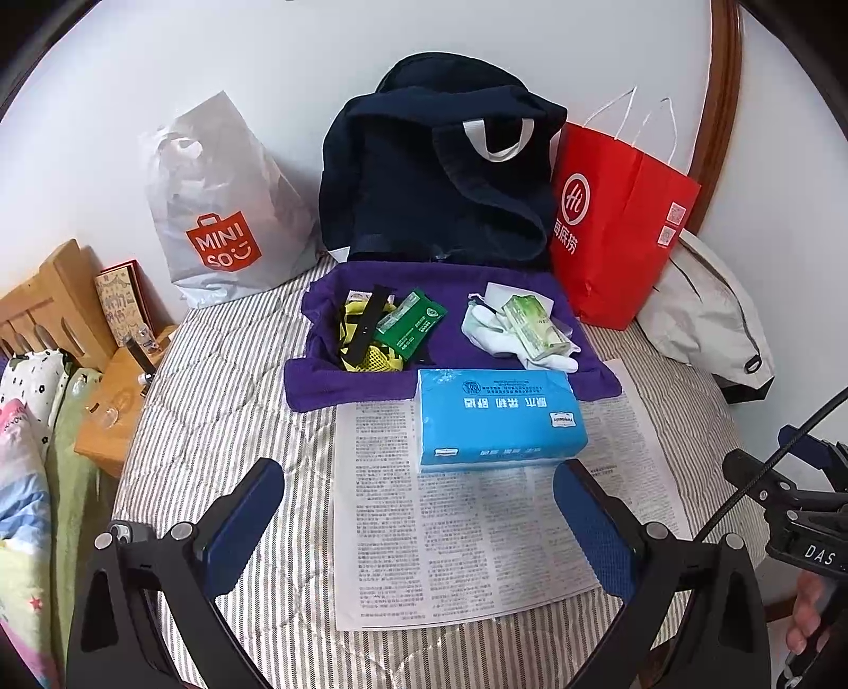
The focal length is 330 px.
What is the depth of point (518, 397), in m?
0.287
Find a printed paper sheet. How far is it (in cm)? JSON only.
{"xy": [477, 530], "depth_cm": 26.2}
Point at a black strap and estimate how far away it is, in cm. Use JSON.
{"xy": [366, 329], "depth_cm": 35.5}
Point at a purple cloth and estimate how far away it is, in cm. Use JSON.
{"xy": [451, 339], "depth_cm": 40.5}
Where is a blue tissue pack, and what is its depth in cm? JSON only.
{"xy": [498, 419], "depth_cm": 27.3}
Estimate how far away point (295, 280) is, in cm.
48.2
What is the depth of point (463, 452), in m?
0.261
